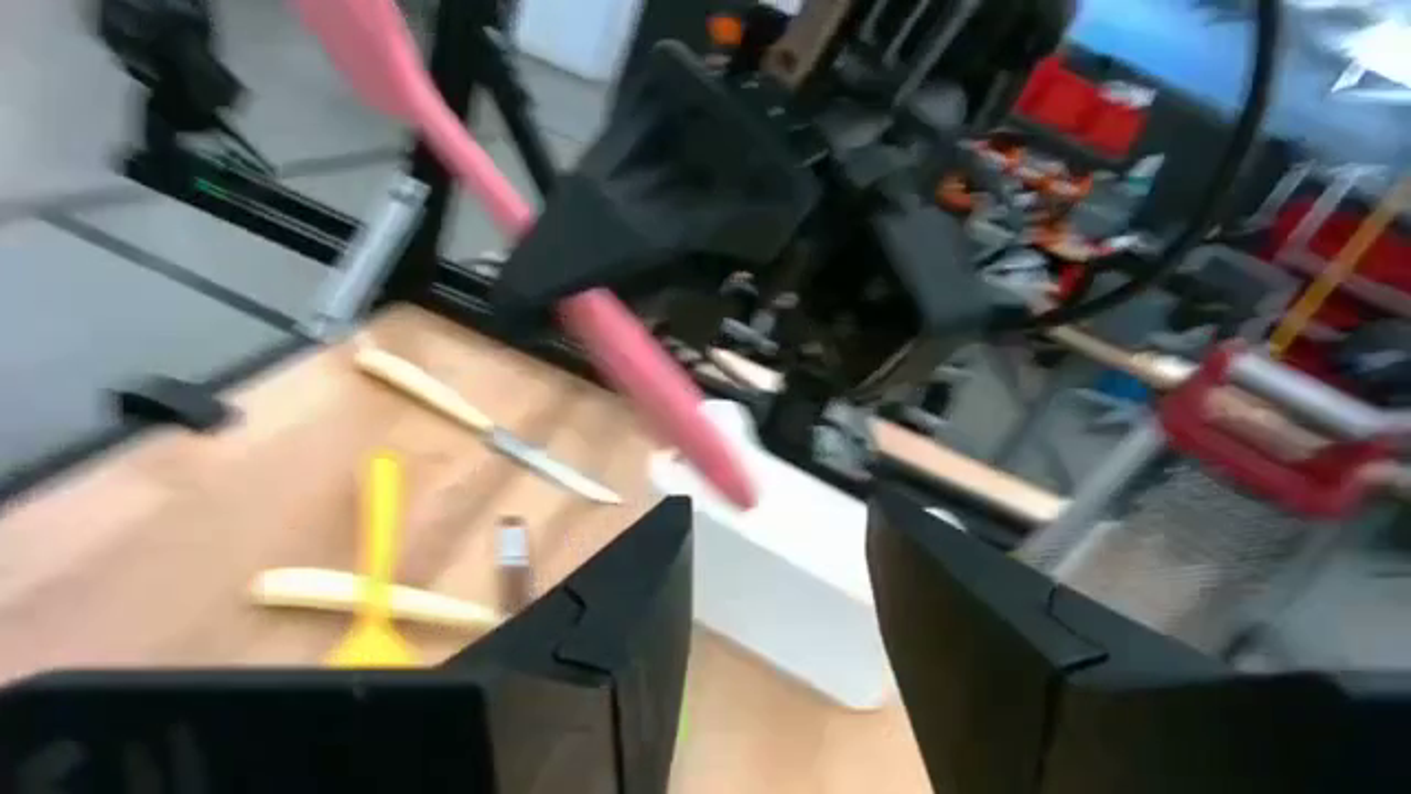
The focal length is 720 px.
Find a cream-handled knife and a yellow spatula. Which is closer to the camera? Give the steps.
Cream-handled knife: pixel (393, 371), depth ≈ 52.9 cm
Yellow spatula: pixel (375, 647), depth ≈ 31.9 cm
Comparison: 31.9 < 52.9
Closer to the camera: yellow spatula
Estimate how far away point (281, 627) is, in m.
0.335
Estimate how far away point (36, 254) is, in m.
1.805
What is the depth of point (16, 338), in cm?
153.1
